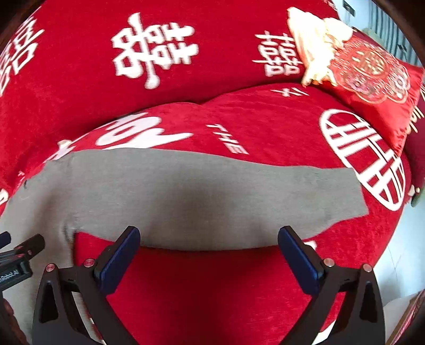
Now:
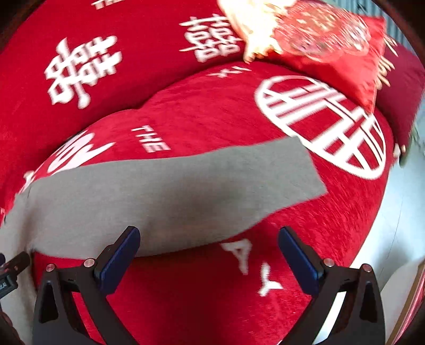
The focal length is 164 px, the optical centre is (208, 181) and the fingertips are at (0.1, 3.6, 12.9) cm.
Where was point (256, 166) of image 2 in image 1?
[326, 185]
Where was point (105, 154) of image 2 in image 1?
[184, 142]
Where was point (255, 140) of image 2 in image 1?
[324, 164]
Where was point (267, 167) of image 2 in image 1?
[334, 188]
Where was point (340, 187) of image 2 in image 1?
[374, 213]
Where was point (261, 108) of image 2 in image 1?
[325, 137]
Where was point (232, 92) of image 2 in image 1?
[300, 115]
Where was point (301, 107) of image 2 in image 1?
[352, 143]
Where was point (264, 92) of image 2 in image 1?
[326, 123]
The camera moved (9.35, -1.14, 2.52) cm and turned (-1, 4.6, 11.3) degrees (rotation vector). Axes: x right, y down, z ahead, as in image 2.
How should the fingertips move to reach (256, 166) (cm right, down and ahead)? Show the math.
In image 1: (326, 185)
Lens distortion: too large to triangulate
Estimated depth ~ 16.8 cm
Right of the camera ~ 5.1 cm
Down from the camera ~ -1.6 cm
From the fingertips = (right, down, depth) - fingertips = (5.1, -1.6, 16.8) - (0.1, 3.6, 12.9) = (5.0, -5.2, 3.9) cm
If I closed now, would that point be between the fingertips? no
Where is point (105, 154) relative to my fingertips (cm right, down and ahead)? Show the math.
In image 1: (184, 142)
Lens distortion: too large to triangulate
Estimated depth ~ 22.0 cm
Right of the camera ~ -16.3 cm
Down from the camera ~ -4.3 cm
From the fingertips = (right, down, depth) - fingertips = (-16.3, -4.3, 22.0) - (0.1, 3.6, 12.9) = (-16.4, -7.9, 9.1) cm
If I closed now, would that point be between the fingertips? no
